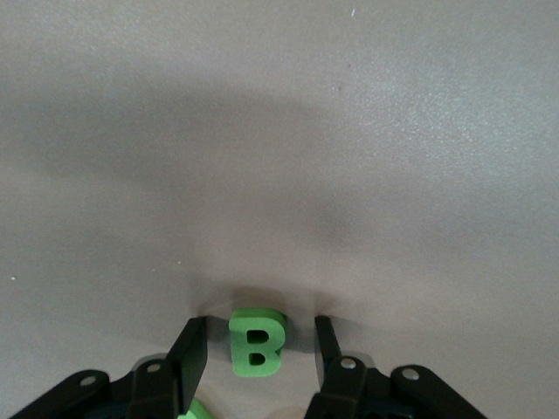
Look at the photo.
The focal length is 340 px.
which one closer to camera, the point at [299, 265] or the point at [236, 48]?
point at [236, 48]

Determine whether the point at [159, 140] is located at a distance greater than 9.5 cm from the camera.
Yes

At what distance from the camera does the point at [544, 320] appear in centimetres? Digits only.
15.3

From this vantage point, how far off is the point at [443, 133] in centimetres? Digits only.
13.2

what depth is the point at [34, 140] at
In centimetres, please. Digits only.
13.4

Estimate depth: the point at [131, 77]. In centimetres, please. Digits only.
12.8

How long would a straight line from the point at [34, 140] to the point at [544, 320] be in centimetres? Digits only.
23.4

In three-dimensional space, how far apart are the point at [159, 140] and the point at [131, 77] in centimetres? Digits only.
2.5

